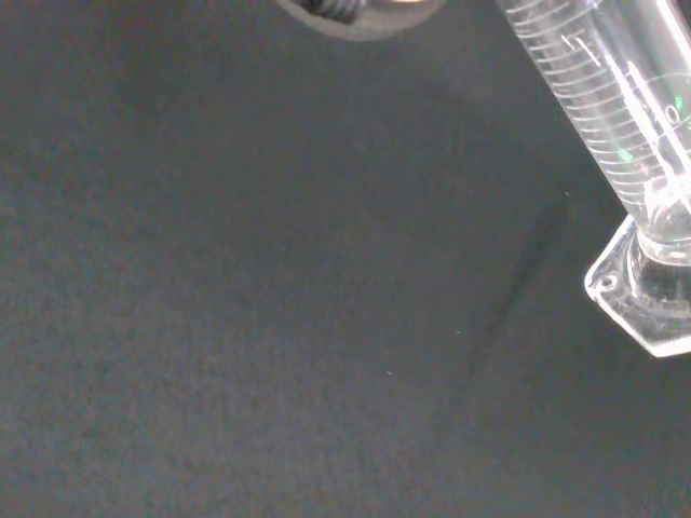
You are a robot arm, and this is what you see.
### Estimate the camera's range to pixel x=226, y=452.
29.6 cm

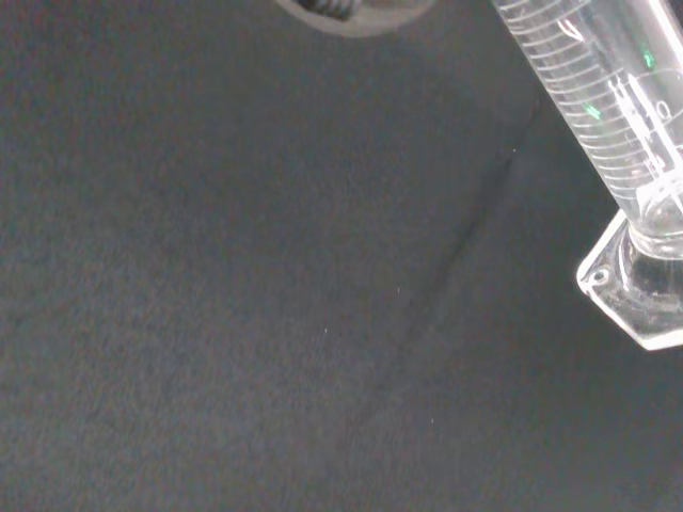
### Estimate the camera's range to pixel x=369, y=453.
32.8 cm

